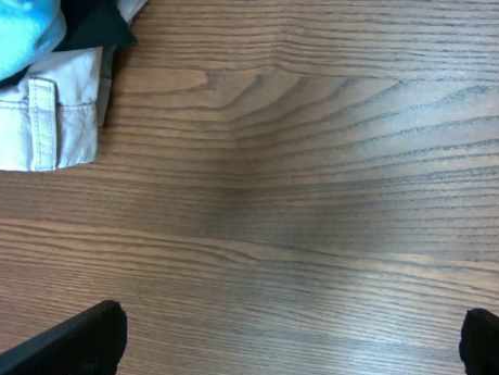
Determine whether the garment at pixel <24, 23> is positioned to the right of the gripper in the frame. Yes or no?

No.

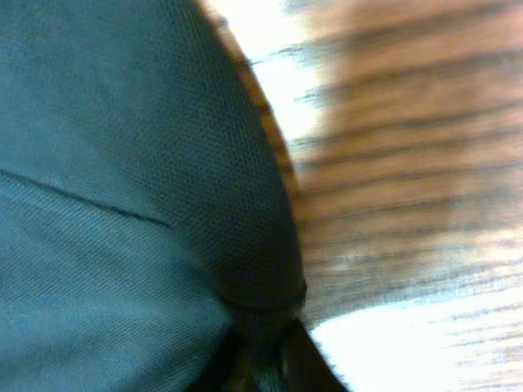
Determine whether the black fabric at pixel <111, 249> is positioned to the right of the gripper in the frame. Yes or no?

No.

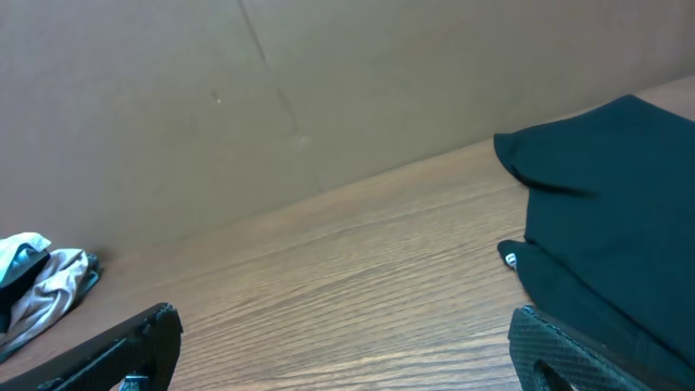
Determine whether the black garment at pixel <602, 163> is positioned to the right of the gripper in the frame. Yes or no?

Yes.

